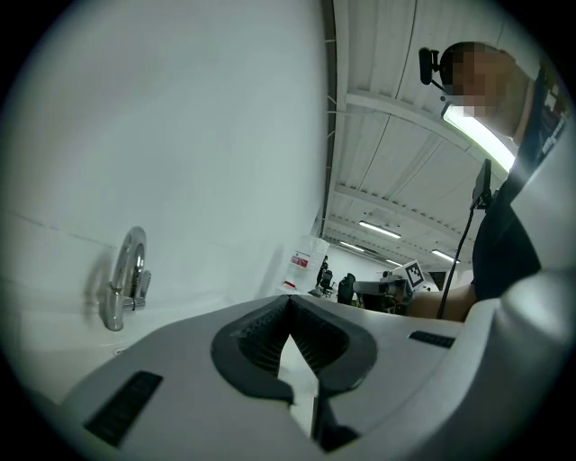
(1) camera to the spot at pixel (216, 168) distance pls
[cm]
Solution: 40.0 cm.
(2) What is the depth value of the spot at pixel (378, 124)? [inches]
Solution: 48.9 in.
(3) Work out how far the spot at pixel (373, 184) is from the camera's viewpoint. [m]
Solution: 2.295 m.
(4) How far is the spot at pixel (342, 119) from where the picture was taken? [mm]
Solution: 1251 mm.
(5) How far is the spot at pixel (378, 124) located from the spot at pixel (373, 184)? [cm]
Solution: 124.8 cm.
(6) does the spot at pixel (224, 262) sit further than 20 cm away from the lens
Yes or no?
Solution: Yes.
